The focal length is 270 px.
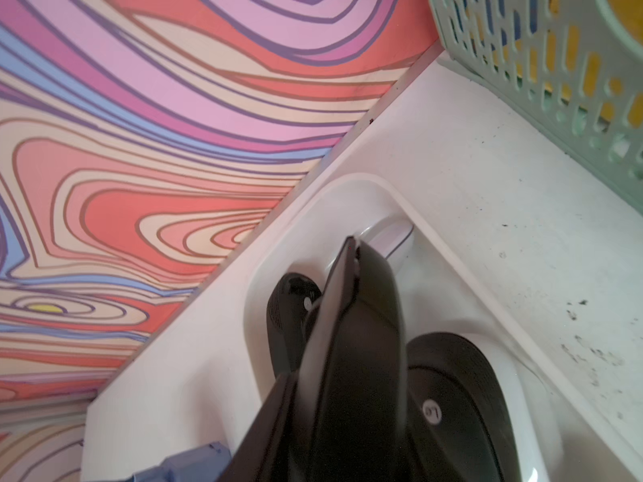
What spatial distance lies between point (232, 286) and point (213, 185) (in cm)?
12.3

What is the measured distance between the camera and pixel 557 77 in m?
0.14

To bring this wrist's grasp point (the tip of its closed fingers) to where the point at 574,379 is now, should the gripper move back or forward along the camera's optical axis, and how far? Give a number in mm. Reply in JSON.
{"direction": "forward", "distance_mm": 46}

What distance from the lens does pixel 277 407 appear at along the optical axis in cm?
7.9

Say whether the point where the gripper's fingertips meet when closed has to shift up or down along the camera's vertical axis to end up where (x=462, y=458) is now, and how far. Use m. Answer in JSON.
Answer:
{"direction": "down", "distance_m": 0.038}

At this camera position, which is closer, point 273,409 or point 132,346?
point 273,409

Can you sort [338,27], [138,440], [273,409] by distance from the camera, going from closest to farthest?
[273,409] < [338,27] < [138,440]

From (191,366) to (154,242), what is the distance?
0.16 metres

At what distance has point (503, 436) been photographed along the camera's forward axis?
111mm

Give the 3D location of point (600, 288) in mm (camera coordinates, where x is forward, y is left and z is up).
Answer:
(143, -159, -25)

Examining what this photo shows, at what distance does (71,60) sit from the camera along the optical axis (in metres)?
0.21

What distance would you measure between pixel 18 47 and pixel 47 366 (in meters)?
0.47

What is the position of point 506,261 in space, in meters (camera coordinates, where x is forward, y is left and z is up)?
(0.175, -0.126, -0.013)

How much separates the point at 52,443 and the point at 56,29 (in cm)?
63.9

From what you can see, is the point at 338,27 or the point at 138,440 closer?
the point at 338,27

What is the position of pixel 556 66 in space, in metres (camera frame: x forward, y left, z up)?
(0.132, -0.124, 0.086)

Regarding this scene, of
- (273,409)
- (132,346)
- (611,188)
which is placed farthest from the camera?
(132,346)

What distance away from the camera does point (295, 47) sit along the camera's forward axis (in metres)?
0.25

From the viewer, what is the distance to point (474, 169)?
0.20 m

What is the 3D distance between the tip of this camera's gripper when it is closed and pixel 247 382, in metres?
0.24

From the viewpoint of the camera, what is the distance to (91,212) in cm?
30.1

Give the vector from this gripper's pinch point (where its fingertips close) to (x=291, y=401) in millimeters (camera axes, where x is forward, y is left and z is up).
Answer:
(-17, 15, 6)

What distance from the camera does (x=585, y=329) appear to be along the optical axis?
143 millimetres

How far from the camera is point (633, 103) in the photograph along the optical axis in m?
0.11

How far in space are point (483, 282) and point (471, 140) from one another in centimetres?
10.8

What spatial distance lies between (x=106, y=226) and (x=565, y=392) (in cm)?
42.7

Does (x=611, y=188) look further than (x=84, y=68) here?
No
